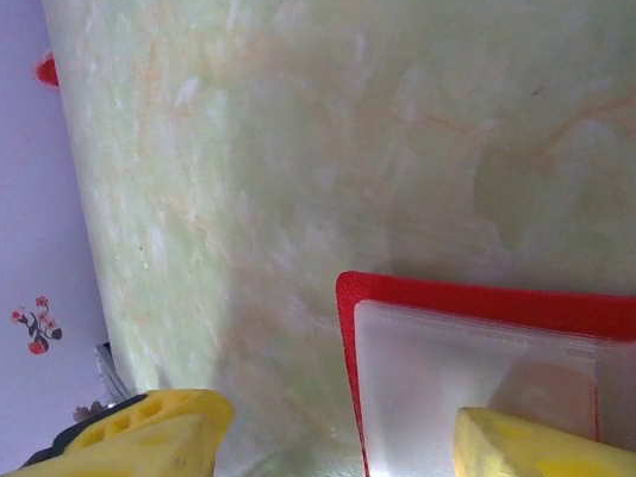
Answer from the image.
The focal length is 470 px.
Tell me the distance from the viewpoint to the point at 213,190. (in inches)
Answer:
7.9 inches, roughly.
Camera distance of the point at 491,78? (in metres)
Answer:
0.088 metres, roughly.
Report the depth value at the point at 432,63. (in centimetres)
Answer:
Close to 9.8 centimetres.
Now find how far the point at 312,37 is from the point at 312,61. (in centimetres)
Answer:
0.6 centimetres or so.
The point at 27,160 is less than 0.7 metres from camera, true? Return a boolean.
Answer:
True
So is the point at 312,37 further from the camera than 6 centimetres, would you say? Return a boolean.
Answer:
True
